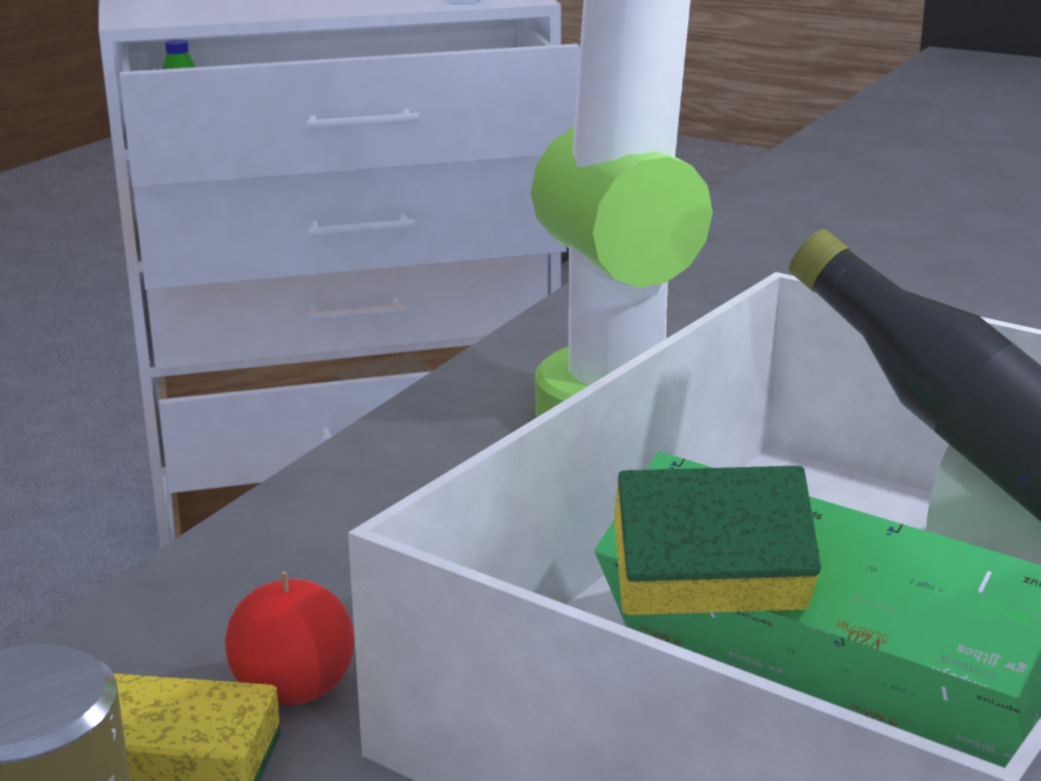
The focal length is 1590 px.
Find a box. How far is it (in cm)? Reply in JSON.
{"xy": [887, 631], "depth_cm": 71.3}
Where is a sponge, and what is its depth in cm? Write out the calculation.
Pixel: (715, 540)
Edge pixels: (617, 542), (815, 536)
Span in the image = sqrt((815 - 617)^2 + (542 - 536)^2) = 198 px
True span: about 8.9 cm
Depth = focal length * true span / span in the image = 1590 * 8.9 / 198 = 71.5 cm
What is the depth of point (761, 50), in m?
4.241
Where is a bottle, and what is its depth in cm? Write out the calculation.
Pixel: (940, 365)
Edge pixels: (903, 404), (978, 315)
Span in the image = sqrt((978 - 903)^2 + (404 - 315)^2) = 116 px
True span: about 5.8 cm
Depth = focal length * true span / span in the image = 1590 * 5.8 / 116 = 79.5 cm
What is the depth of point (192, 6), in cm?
214.2
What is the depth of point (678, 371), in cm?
90.4
